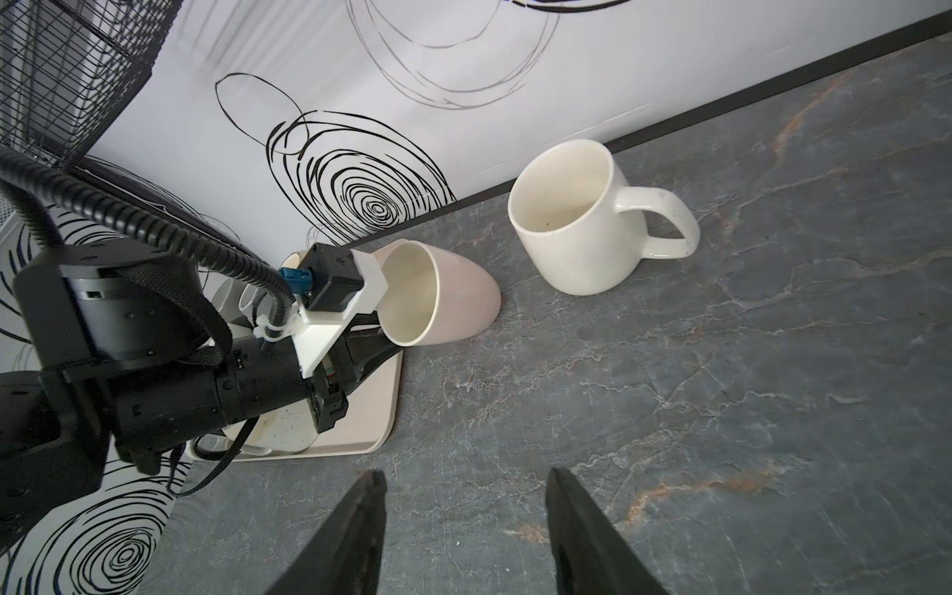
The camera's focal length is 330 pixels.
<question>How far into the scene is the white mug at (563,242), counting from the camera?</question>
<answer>approx. 9.2 inches</answer>
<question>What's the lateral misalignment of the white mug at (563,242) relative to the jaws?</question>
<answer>2.8 inches to the right</answer>
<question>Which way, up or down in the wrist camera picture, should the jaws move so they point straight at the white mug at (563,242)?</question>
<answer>up</answer>
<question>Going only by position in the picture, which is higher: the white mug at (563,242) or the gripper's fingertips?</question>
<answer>the white mug at (563,242)</answer>
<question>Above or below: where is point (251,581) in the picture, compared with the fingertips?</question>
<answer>below</answer>
